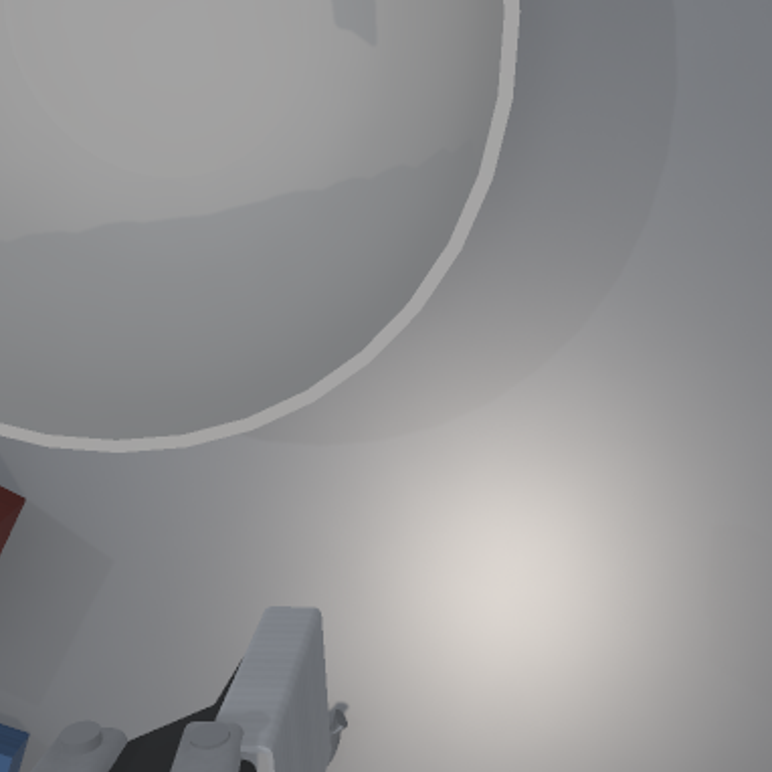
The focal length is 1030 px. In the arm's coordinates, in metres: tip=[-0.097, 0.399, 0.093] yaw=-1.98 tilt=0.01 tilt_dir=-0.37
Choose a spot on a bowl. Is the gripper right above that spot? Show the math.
Bowl: pixel (162, 201)
Spot straight below the gripper: (549, 391)
Error right in the picture ~ -0.102 m
Error up in the picture ~ 0.053 m
Picture right, in the arm's axes = (cos(yaw), sin(yaw)) = (cos(-1.98), sin(-1.98)) = (-0.398, -0.917)
Picture up, in the arm's axes = (-sin(yaw), cos(yaw)) = (0.917, -0.398)
Move = error right * picture right + error up * picture up = -0.102 * (-0.398, -0.917) + 0.053 * (0.917, -0.398) = (0.089, 0.072) m
New position = tip + move = (-0.097, 0.399) + (0.089, 0.072) = (-0.008, 0.471) m
Length of the move = sqrt(0.089**2 + 0.072**2) = 0.114 m
Lined up (within 0.02 m)? 0.114 >= 0.02, so no
